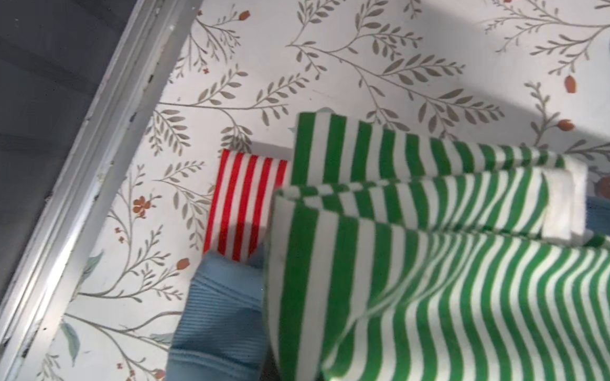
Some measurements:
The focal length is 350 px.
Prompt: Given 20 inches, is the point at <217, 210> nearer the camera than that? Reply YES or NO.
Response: YES

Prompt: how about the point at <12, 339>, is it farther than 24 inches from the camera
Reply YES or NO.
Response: NO

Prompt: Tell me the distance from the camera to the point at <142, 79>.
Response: 10.4 inches

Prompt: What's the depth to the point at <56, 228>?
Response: 11.2 inches

